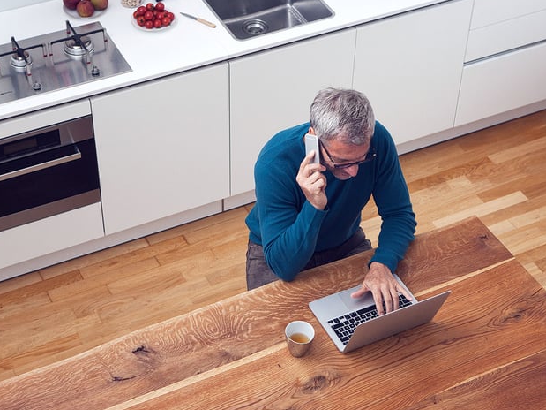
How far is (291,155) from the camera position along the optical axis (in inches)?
104

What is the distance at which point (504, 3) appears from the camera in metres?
4.08

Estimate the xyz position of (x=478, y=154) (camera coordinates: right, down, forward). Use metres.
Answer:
(1.04, -0.26, 4.50)

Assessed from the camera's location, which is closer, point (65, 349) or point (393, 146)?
point (393, 146)

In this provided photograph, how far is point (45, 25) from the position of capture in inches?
143

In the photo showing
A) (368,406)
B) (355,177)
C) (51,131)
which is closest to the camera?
(368,406)

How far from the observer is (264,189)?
2.65m

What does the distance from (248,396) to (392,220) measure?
2.64 ft

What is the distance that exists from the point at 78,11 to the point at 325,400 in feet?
6.82

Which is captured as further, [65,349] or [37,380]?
[65,349]

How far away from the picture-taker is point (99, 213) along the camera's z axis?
373 cm

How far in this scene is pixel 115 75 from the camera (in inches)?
133

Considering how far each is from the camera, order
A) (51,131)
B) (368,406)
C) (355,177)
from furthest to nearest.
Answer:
(51,131) → (355,177) → (368,406)

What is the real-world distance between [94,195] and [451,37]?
1763 mm

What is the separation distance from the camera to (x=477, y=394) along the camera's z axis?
7.64 ft

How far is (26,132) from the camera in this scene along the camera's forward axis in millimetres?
3302

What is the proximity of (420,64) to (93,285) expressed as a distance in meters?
1.78

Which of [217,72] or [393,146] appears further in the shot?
[217,72]

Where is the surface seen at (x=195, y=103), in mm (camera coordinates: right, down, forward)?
(-316, -412, 3605)

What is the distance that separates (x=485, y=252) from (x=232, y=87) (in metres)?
1.38

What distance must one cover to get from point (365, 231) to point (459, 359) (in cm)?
165

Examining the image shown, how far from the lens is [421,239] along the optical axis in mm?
2781

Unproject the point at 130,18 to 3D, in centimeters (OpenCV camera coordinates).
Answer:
(-59, -78, 368)
